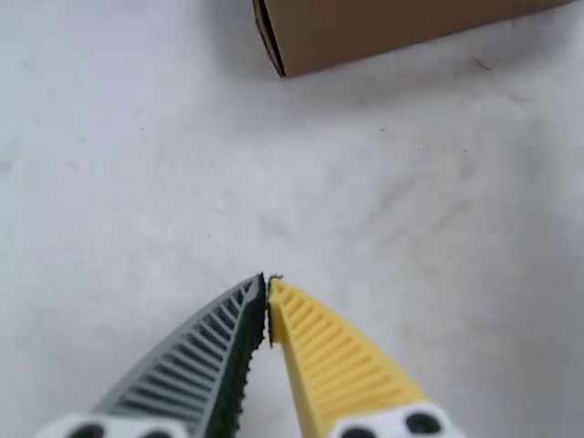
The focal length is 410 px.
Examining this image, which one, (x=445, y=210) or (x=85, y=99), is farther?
(x=85, y=99)

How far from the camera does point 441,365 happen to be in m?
0.146

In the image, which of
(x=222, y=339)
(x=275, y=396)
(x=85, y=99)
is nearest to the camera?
(x=222, y=339)

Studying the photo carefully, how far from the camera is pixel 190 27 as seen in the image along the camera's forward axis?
0.238m

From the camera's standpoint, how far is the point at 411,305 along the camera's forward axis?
0.155m

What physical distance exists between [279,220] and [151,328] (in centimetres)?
7.0

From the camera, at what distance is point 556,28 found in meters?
0.193

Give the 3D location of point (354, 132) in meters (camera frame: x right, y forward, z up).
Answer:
(0.028, 0.190, 0.041)

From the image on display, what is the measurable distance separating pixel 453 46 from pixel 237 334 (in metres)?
0.173

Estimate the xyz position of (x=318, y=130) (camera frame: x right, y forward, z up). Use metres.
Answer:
(0.012, 0.194, 0.043)

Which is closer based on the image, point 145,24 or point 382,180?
point 382,180

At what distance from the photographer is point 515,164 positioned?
17.0 cm

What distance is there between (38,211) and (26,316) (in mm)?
53

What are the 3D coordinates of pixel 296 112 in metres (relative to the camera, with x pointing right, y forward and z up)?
(0.001, 0.201, 0.053)

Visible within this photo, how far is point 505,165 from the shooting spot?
0.560 ft

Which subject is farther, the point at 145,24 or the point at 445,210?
the point at 145,24

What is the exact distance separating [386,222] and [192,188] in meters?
0.091

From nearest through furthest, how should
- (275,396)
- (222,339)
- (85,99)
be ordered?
1. (222,339)
2. (275,396)
3. (85,99)

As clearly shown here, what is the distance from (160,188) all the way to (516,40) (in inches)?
7.19

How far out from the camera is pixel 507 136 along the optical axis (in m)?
0.176

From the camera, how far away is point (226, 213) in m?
0.186

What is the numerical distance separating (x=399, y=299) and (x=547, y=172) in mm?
80

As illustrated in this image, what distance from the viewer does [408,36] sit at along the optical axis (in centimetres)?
19.8
